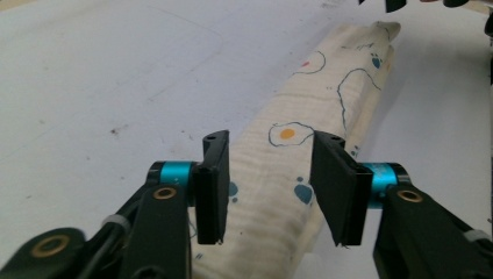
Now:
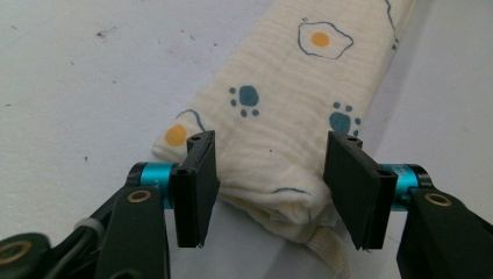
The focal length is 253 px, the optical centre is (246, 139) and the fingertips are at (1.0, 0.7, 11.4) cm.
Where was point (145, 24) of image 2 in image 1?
[153, 124]
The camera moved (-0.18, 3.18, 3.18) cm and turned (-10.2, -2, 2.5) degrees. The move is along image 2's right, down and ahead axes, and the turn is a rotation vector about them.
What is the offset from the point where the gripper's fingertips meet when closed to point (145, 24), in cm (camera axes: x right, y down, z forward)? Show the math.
In image 1: (153, 124)
Lens distortion: small
Without the rotation = (153, 124) rotated by (10.2, 2, -2.5) degrees = (159, 82)
Parallax in y = 82 - 24 = 58 px
Pixels from centre = 82 - 139 = -57 px
Depth = (focal length * move down - pixels from centre * move ahead) / parallax = (253 * 3.18 - (-57) * 3.18) / 58 = (804.54 - (-181.26)) / 58 = 985.8 / 58 = 17.0 cm
Right of the camera = (x - centre x) * depth / focal length = (145 - 246) * 17.0 / 253 = -6.8 cm
Down from the camera = (y - centre y) * depth / focal length = (24 - 139) * 17.0 / 253 = -7.7 cm
From the fingertips = (right, down, depth) - fingertips = (-6.8, -7.7, 17.0) - (1.0, 0.7, 11.4) = (-7.8, -8.4, 5.6) cm
Between the fingers? no
